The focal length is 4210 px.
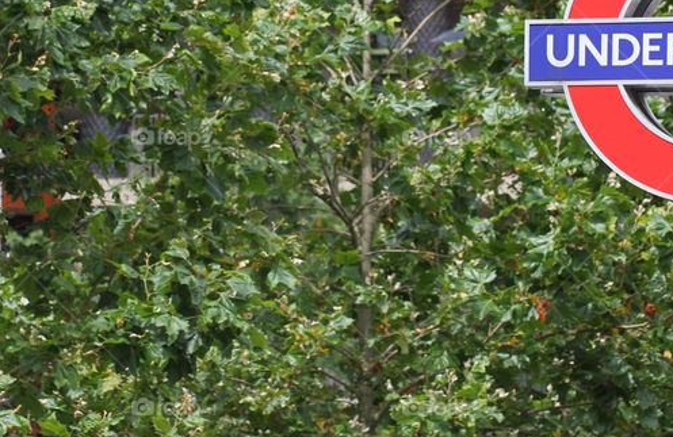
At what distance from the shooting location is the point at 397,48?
3236 centimetres

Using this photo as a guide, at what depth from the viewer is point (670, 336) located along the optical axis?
29.9 m

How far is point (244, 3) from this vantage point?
25.5 meters

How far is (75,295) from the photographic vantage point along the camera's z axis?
23645 millimetres

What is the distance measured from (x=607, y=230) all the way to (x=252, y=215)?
295 centimetres

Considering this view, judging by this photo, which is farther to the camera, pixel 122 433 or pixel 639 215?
pixel 639 215

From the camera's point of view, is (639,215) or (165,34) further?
(639,215)

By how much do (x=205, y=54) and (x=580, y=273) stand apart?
4.98 metres

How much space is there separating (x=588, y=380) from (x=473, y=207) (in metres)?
1.64

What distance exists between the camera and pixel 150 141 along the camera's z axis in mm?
24557

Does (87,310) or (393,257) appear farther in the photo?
(393,257)

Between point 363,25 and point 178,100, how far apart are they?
5783 millimetres

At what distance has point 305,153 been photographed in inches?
1225

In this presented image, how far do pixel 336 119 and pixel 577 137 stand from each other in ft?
5.76

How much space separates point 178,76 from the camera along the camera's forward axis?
23.7 meters

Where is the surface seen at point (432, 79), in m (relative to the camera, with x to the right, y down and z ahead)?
(0.74, -1.07, 32.36)

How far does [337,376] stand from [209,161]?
6.75 m

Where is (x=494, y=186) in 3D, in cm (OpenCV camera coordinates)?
(116, -24, 3067)

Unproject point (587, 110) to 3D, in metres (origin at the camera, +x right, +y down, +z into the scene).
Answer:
(1.04, -0.45, 17.52)

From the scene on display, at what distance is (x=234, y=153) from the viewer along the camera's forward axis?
24.5 meters

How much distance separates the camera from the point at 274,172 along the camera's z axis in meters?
25.4
